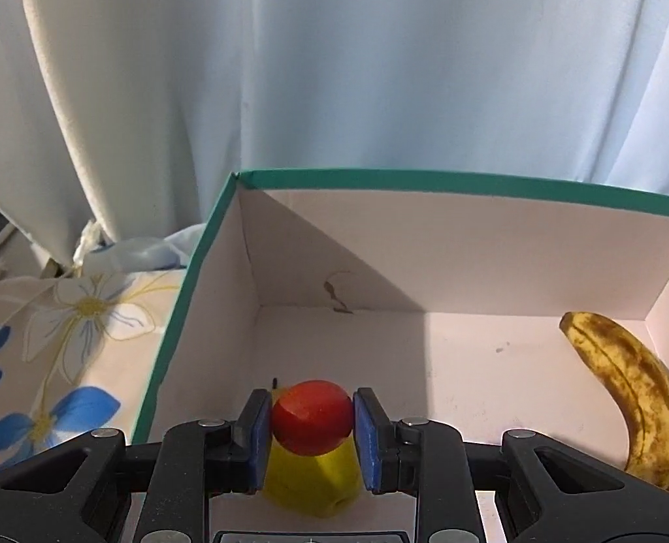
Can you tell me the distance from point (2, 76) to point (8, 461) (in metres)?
0.289

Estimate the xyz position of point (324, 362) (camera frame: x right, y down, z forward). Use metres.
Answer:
(-0.006, 0.055, 0.291)

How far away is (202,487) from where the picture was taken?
7.4 cm

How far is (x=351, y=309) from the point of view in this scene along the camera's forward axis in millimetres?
317

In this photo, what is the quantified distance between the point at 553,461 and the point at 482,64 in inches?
13.02

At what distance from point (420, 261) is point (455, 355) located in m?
0.063

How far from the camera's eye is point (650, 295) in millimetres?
286

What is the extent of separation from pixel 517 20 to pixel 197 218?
12.43 inches

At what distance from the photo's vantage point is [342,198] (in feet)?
0.839

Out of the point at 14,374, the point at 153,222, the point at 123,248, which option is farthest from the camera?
the point at 153,222

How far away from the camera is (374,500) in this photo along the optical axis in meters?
0.229

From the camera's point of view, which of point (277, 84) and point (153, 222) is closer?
point (277, 84)

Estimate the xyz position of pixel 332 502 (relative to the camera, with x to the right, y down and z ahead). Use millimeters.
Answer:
(0, 100, 195)

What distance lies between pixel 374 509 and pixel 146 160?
303 mm

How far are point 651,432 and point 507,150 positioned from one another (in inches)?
10.58

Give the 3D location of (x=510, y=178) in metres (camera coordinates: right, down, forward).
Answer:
(0.092, -0.048, 0.240)

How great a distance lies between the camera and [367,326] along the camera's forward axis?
1.011ft

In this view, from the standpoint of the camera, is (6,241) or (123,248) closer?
(123,248)

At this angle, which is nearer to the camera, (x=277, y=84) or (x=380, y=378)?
(x=380, y=378)

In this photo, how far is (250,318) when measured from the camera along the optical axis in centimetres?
30.3

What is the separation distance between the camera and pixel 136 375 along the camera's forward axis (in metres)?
0.285

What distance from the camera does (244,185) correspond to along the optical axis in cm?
25.1

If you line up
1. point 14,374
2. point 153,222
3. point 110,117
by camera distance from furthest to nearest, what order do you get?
point 153,222 > point 110,117 > point 14,374
